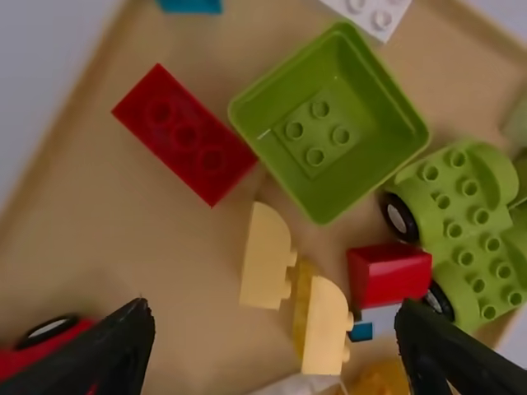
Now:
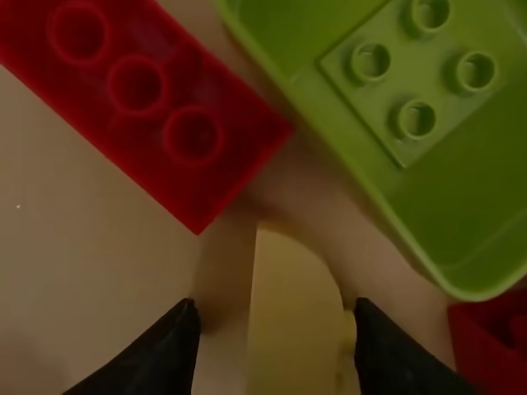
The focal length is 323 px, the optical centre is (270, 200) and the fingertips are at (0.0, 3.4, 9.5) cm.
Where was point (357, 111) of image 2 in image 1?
[289, 152]
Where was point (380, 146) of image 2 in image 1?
[300, 169]
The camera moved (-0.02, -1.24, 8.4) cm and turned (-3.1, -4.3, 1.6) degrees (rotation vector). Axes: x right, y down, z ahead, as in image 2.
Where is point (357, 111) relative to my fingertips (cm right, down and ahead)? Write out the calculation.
Match in image 1: (289, 152)
Lens distortion: small
With the camera's turn undone = (289, 152) rotated by (3.1, 4.3, -1.6) degrees = (312, 133)
Disparity in x = 312 - 357 = -45 px
Pixels from centre = 312 - 270 = 42 px
Depth = (focal length · move right - pixels from centre · move ahead) / disparity = (323 · (-0.02) - 42 · 8.4) / (-45) = (-6.46 - 352.8) / (-45) = -359.26 / (-45) = 8.0 cm
Right of the camera = (x - centre x) · depth / focal length = (357 - 270) · 8.0 / 323 = 2.2 cm
Down from the camera = (y - centre y) · depth / focal length = (111 - 200) · 8.0 / 323 = -2.2 cm
From the fingertips = (right, down, depth) - fingertips = (2.2, -2.2, 8.0) - (0.0, 3.4, 9.5) = (2.2, -5.6, -1.5) cm
Between the fingers? no
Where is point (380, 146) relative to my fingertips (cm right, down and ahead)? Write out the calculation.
Match in image 1: (300, 169)
Lens distortion: small
With the camera's turn undone = (300, 169) rotated by (3.1, 4.3, -1.6) degrees = (324, 150)
Disparity in x = 324 - 380 = -56 px
Pixels from centre = 324 - 270 = 54 px
Depth = (focal length · move right - pixels from centre · move ahead) / disparity = (323 · (-0.02) - 54 · 8.4) / (-56) = (-6.46 - 453.6) / (-56) = -460.06 / (-56) = 8.2 cm
Right of the camera = (x - centre x) · depth / focal length = (380 - 270) · 8.2 / 323 = 2.8 cm
Down from the camera = (y - centre y) · depth / focal length = (146 - 200) · 8.2 / 323 = -1.4 cm
From the fingertips = (right, down, depth) - fingertips = (2.8, -1.4, 8.2) - (0.0, 3.4, 9.5) = (2.8, -4.8, -1.3) cm
Between the fingers? no
